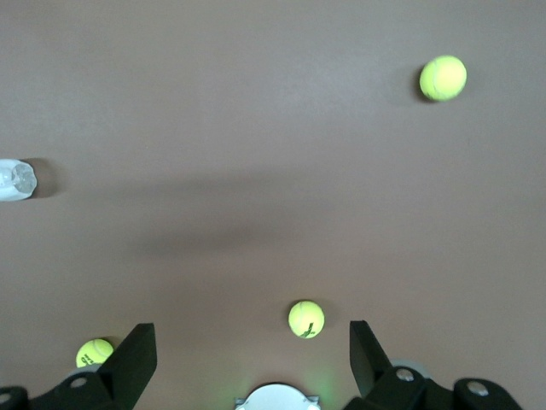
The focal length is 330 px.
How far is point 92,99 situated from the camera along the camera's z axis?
584 mm

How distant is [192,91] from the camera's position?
57.6 cm

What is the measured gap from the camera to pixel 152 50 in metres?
0.560

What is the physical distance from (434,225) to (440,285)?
0.424 ft

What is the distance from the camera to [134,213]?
2.084 ft

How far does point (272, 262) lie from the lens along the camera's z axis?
651mm

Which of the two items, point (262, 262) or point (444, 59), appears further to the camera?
point (262, 262)

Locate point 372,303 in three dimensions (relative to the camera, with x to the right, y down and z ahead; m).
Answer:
(0.197, 0.197, 0.667)

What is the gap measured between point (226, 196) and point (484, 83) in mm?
490

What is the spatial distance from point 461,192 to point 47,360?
93.4cm

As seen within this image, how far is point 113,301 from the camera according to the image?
0.685 metres

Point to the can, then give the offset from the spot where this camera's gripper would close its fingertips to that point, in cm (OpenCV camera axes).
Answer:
[16, 181], offset (-44.2, -10.3, 40.8)

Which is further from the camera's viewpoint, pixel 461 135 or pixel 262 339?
pixel 262 339

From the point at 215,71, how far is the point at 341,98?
223 millimetres

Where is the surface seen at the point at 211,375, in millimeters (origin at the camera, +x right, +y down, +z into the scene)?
(-141, 373, 724)

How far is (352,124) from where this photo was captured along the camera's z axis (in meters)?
0.581

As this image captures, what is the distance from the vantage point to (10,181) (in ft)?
1.845

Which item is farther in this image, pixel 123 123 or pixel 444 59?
pixel 123 123
